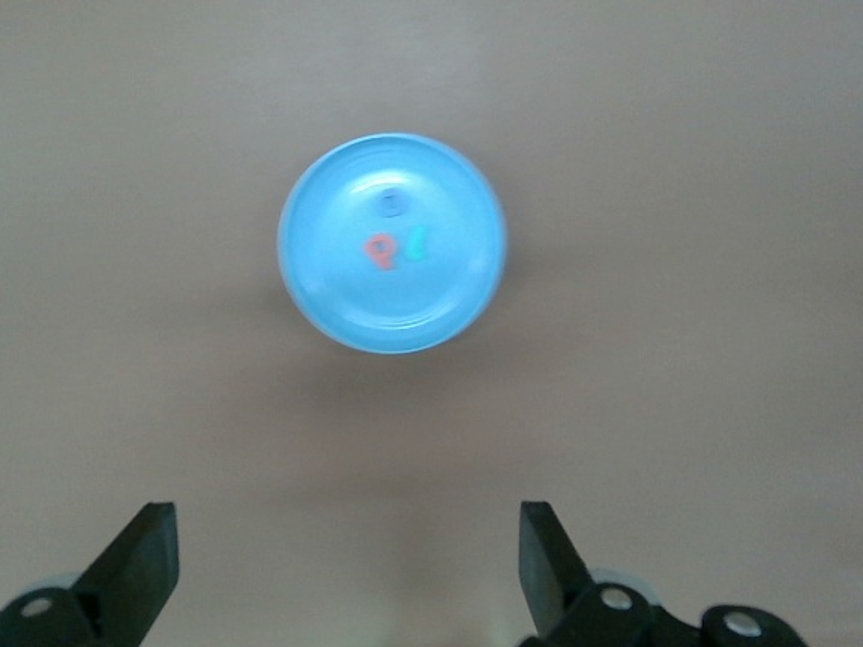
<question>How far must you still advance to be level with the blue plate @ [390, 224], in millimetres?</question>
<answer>~375 millimetres.</answer>
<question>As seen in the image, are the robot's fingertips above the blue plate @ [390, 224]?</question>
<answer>No.</answer>
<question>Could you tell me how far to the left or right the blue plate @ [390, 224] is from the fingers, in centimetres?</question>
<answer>Right: 1.3 centimetres.</answer>
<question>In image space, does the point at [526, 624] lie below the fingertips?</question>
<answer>Yes.</answer>
